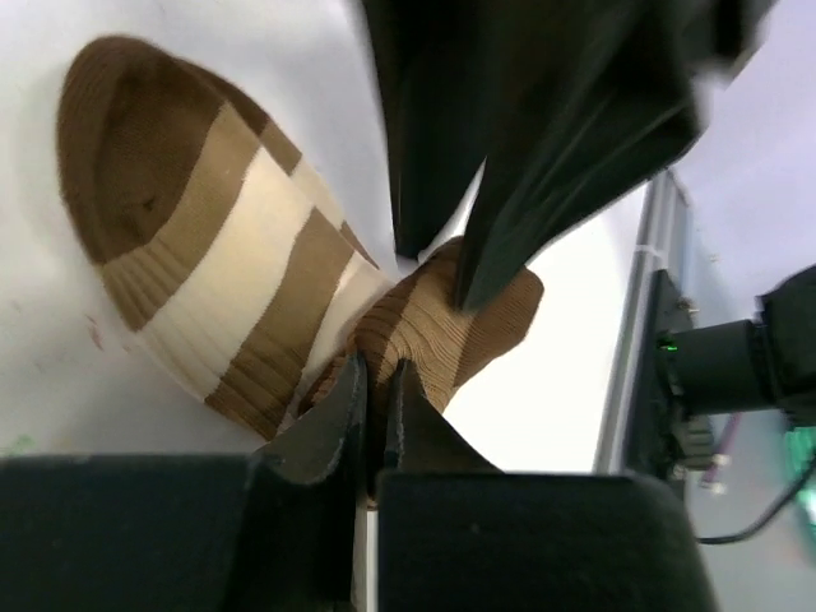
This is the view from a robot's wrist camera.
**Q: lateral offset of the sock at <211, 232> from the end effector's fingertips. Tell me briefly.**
Around 5.1 cm to the left.

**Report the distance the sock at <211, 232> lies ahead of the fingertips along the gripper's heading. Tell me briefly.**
About 2.7 cm along the axis.

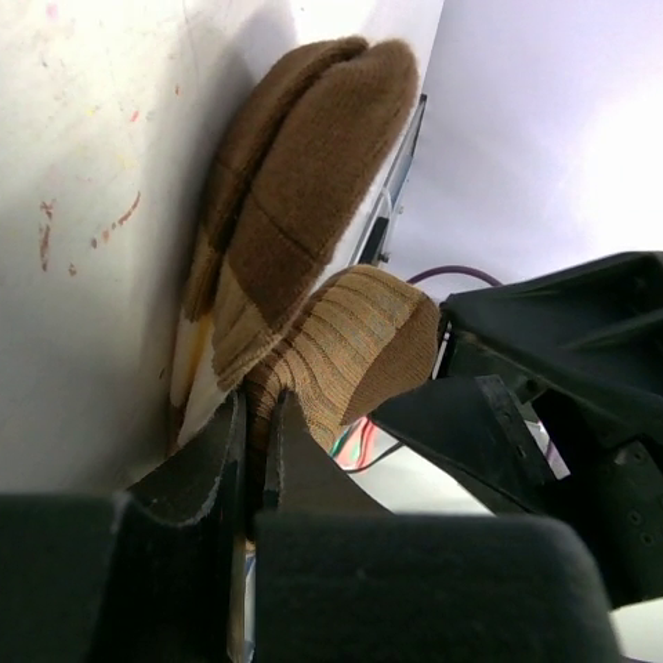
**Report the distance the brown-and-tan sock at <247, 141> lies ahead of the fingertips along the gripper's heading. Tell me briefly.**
About 1.0 cm along the axis.

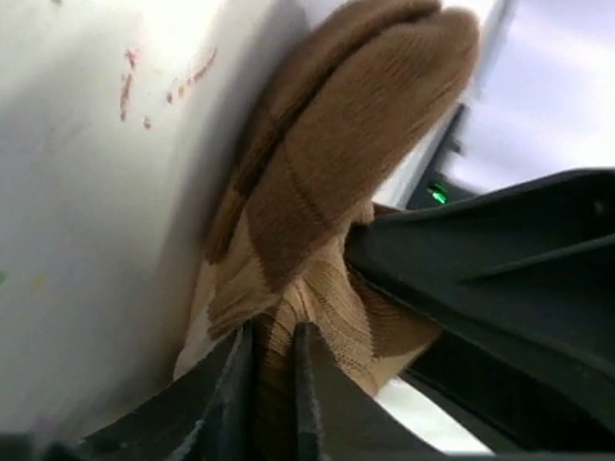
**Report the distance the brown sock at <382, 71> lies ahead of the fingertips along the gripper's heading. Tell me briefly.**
About 1.1 cm along the axis.

